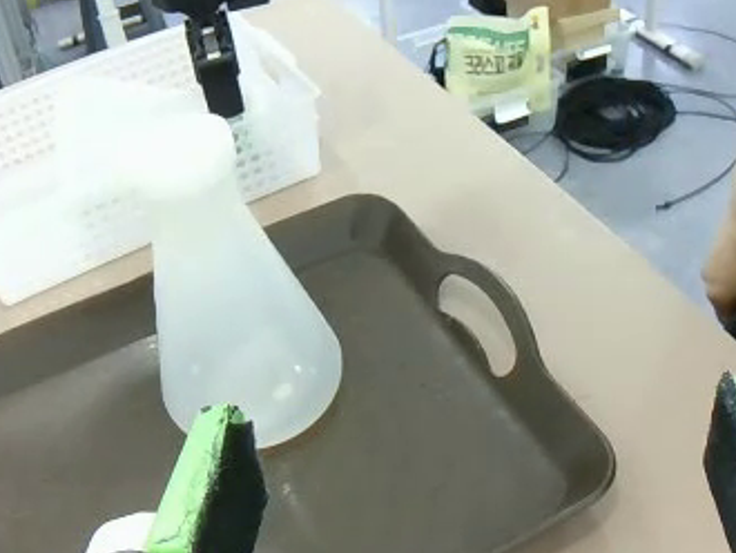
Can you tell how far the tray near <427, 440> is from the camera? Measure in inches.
16.9 in.
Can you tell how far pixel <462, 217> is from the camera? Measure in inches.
22.5 in.
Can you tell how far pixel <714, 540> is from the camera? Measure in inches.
14.1 in.
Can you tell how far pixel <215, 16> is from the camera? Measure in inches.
21.7 in.
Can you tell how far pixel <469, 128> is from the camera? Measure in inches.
25.8 in.
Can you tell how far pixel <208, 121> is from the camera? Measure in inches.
14.3 in.
